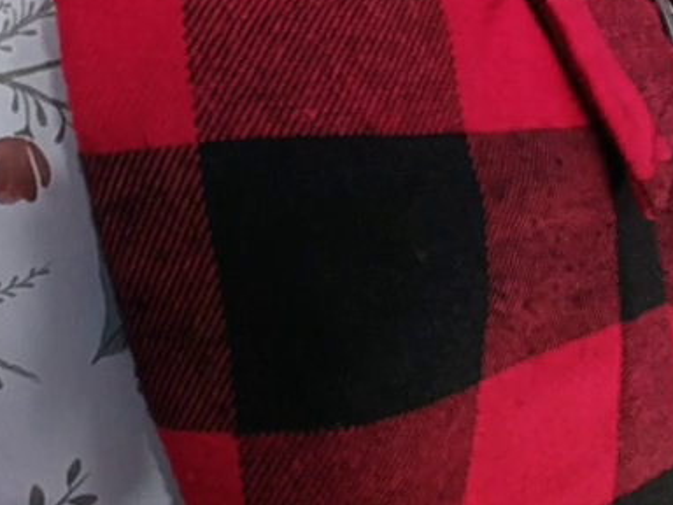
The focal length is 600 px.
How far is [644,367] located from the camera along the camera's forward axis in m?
0.110

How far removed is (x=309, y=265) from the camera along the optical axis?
7.1cm

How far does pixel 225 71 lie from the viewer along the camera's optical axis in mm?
68

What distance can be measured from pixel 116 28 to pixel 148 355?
4.0 centimetres

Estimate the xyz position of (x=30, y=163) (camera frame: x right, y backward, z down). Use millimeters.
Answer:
(-48, -85, -14)

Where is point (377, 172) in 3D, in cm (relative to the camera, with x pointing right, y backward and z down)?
(0.5, -7.5, -1.0)

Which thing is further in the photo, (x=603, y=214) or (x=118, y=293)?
(x=603, y=214)

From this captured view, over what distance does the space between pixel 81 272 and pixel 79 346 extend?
12 mm

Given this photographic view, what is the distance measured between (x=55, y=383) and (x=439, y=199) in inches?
2.55

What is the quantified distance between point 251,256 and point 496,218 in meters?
0.036

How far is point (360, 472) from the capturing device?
73 mm

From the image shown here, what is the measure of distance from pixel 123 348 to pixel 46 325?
1.4 centimetres

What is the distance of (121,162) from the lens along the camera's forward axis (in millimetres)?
67

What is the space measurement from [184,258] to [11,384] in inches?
1.59

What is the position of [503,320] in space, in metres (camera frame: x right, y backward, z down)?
(0.025, -0.085, 0.010)

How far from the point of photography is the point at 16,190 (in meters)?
0.084

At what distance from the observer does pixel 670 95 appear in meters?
0.117

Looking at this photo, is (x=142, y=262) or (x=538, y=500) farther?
(x=538, y=500)

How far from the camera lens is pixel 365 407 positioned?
73 millimetres

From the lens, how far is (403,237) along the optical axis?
7.6cm

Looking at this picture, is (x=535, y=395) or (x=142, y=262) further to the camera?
(x=535, y=395)
